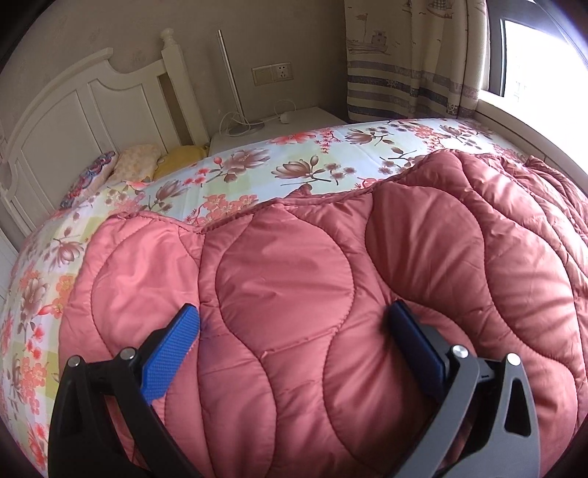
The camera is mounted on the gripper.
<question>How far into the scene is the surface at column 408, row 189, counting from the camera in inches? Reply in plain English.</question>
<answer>The camera is separated from the surface at column 408, row 189 by 5.7 in.</answer>
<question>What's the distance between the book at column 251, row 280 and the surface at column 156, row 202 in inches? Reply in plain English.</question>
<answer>This photo doesn't show any book.</answer>
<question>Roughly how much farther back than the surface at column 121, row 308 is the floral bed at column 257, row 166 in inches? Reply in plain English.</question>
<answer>The floral bed at column 257, row 166 is farther from the camera than the surface at column 121, row 308 by 8.2 in.</answer>
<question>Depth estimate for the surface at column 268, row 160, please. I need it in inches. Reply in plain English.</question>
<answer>The surface at column 268, row 160 has a depth from the camera of 11.9 in.</answer>
